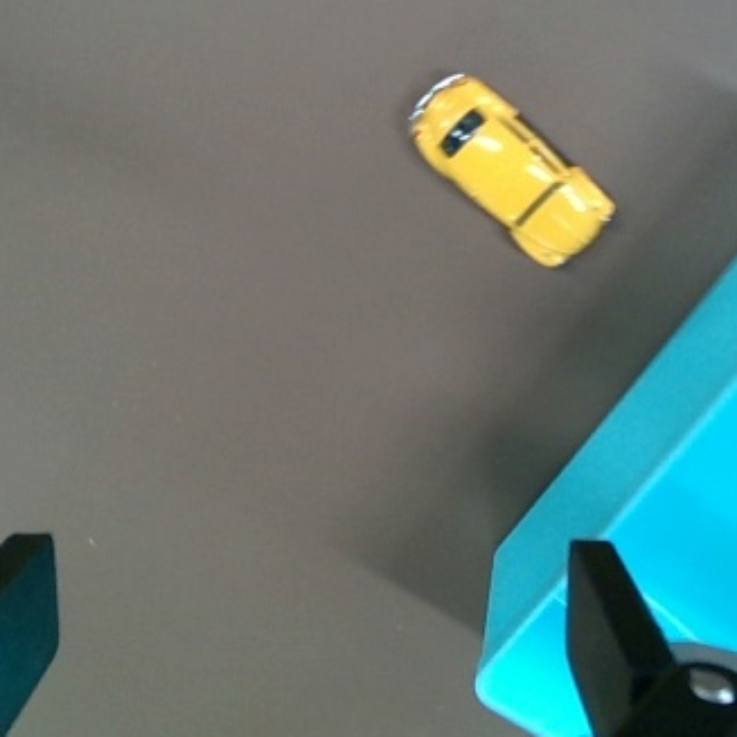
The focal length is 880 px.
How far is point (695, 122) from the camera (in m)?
0.433
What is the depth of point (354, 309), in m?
0.475
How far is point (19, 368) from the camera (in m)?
0.505
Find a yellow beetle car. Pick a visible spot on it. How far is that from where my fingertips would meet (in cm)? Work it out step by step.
Where the fingertips would meet: pixel (319, 560), depth ≈ 16.4 cm
Yellow beetle car: pixel (474, 138), depth ≈ 41.4 cm
Forward = object depth - fingertip depth = 41.4 - 16.4 = 25.0 cm
Right of the fingertips ≈ 5.7 cm
Down from the fingertips ≈ -10.9 cm
Distance = sqrt(forward^2 + right^2 + down^2) = sqrt(25.0^2 + 5.7^2 + (-10.9)^2) = 27.9 cm
